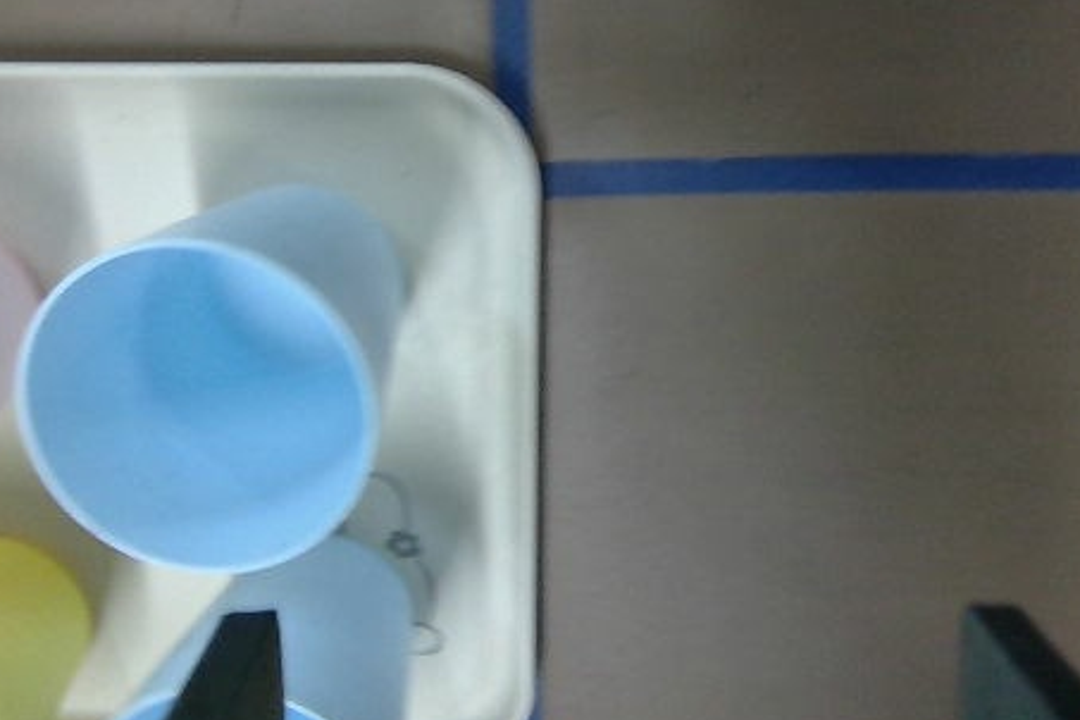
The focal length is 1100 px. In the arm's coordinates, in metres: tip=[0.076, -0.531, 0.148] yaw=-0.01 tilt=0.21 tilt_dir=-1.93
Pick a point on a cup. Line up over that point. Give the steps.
Cup: at (203, 368)
Going straight down, the gripper lands at: (623, 273)
Offset right in the image ≈ -0.109 m
Offset up in the image ≈ -0.017 m
Image right, in the arm's axes = (cos(yaw), sin(yaw)) = (cos(-0.01), sin(-0.01)) = (1.000, -0.010)
Image up, in the arm's axes = (-sin(yaw), cos(yaw)) = (0.010, 1.000)
Move = offset right * image right + offset up * image up = -0.109 * (1.000, -0.010) + (-0.017) * (0.010, 1.000) = (-0.109, -0.016) m
New position = tip + move = (0.076, -0.531) + (-0.109, -0.016) = (-0.033, -0.547) m
Distance to move = sqrt((-0.109)^2 + (-0.016)^2) = 0.110 m
Lined up to begin with (within 0.02 m)? 0.110 >= 0.02, so no
